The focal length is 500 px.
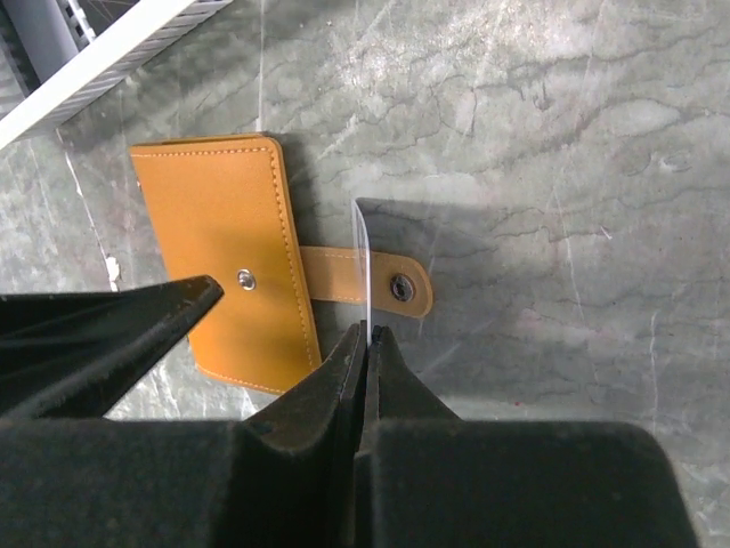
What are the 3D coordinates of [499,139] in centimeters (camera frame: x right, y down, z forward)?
(3.6, -3.6, 13.1)

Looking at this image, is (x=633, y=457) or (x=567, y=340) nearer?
(x=633, y=457)

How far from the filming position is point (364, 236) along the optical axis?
0.166 meters

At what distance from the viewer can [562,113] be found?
0.120 m

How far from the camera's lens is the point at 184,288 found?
16.3 centimetres

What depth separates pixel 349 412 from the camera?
0.273 feet

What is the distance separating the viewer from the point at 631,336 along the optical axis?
0.435 feet

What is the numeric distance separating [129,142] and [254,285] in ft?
0.297

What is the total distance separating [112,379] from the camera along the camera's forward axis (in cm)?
12.8

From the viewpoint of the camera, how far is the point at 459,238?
15.0 centimetres

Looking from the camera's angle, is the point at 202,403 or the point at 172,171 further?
the point at 202,403

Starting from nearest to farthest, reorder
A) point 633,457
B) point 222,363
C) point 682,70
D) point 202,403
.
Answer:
point 633,457 → point 682,70 → point 222,363 → point 202,403

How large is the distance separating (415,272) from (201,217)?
88 mm

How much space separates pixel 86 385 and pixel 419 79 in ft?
0.382

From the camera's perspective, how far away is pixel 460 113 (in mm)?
134

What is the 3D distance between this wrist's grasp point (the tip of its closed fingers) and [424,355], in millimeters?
35

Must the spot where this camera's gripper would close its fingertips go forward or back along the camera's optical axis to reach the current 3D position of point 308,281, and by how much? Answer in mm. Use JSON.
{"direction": "forward", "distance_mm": 39}

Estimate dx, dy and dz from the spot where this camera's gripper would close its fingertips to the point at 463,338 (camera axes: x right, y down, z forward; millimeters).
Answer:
(31, 4, 15)

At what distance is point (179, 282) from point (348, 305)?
59 millimetres

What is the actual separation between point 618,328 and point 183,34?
17.1 cm

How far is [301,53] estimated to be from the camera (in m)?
0.154

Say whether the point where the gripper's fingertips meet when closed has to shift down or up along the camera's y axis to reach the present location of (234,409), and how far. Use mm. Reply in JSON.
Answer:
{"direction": "down", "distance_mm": 53}

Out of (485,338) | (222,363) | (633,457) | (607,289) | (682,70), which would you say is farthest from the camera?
(222,363)

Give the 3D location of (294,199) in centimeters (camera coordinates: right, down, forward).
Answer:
(-2.5, -2.7, 18.0)

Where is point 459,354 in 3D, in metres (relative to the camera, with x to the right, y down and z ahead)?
(0.032, 0.027, 0.168)

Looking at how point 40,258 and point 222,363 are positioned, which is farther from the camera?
point 40,258

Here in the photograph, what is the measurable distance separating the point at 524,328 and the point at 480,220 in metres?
0.036
